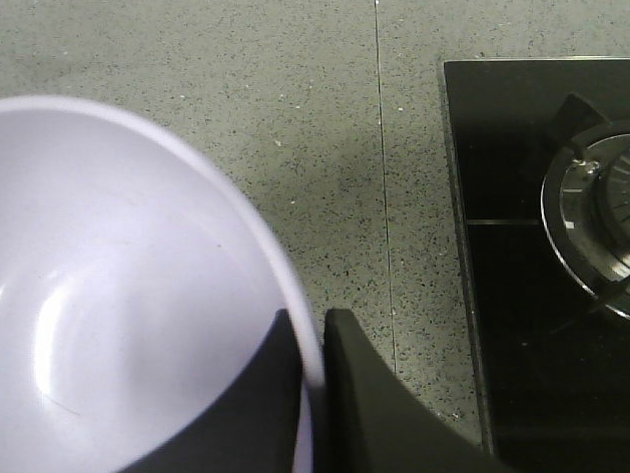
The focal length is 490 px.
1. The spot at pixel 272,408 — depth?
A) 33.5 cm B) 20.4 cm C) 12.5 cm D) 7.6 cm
D) 7.6 cm
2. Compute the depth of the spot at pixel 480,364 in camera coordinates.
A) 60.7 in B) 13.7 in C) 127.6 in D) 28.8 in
B) 13.7 in
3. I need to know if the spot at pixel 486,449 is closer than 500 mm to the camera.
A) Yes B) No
A) Yes
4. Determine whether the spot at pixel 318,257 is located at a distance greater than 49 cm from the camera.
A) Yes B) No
B) No
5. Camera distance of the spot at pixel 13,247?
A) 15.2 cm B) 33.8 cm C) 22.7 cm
A) 15.2 cm
